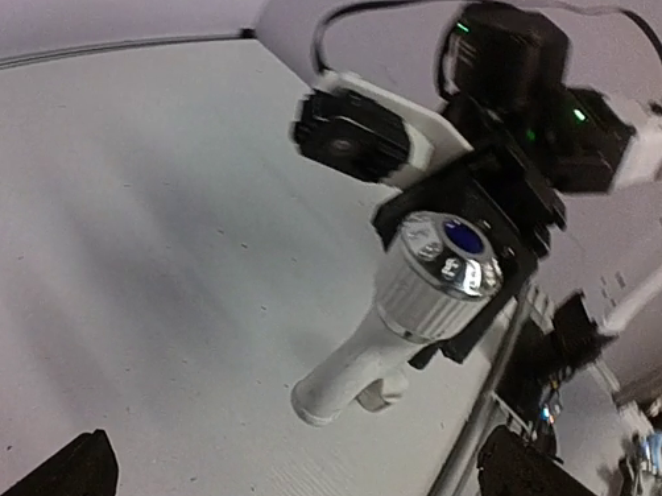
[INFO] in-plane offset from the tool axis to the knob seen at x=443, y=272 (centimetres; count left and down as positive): (-4, -2)
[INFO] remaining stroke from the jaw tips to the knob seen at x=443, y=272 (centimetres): 5
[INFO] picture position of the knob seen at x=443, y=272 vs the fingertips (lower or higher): higher
